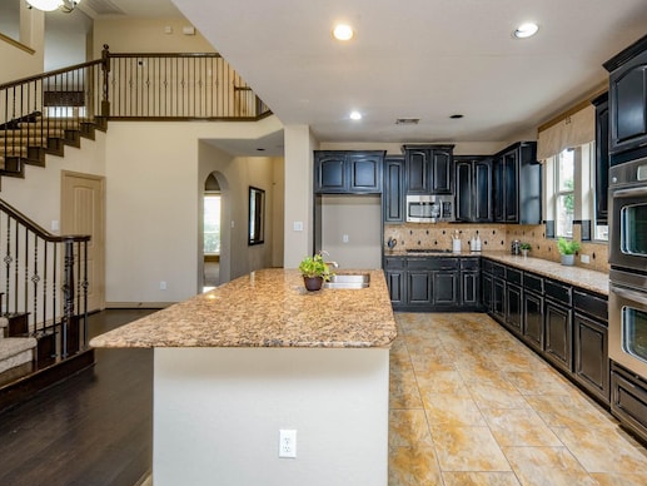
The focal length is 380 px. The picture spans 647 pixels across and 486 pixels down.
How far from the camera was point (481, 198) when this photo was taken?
5623 millimetres

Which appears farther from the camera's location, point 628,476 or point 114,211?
point 114,211

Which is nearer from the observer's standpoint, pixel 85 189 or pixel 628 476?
pixel 628 476

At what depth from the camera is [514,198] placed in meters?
4.97

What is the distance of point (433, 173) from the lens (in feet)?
18.3

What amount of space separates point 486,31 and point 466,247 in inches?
157

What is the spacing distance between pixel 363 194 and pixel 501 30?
10.8ft

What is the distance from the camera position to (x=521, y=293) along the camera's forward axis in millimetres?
4010

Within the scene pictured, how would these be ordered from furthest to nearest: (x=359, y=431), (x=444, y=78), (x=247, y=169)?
1. (x=247, y=169)
2. (x=444, y=78)
3. (x=359, y=431)

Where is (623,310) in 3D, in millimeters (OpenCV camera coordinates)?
(1832, 407, 2322)

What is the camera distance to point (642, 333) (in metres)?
2.20

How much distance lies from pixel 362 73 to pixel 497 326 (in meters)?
3.45

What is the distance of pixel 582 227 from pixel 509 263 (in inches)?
30.9

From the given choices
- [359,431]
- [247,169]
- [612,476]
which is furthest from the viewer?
[247,169]

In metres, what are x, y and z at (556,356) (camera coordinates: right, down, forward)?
(2.00, 0.97, 3.28)

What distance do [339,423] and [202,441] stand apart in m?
0.61

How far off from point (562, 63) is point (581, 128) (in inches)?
43.1

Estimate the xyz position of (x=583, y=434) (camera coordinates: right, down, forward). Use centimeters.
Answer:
(162, 119, 239)

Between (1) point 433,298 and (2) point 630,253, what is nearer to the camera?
(2) point 630,253

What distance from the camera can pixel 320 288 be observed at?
7.88 feet

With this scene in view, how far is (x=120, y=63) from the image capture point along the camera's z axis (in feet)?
21.7

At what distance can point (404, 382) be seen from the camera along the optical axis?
10.3 feet

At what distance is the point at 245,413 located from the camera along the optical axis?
169 cm
